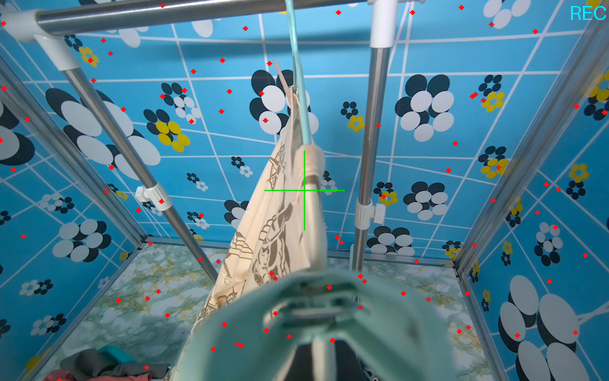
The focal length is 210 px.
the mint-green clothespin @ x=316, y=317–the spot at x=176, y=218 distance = 48 cm
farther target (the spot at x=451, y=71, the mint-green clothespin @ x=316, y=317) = the spot at x=451, y=71
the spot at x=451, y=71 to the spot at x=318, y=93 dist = 26 cm
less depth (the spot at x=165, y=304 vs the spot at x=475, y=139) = the spot at x=475, y=139
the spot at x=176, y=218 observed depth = 45 cm
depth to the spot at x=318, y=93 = 46 cm
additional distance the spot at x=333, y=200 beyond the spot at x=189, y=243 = 14 cm
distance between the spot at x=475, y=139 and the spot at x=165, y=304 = 92 cm
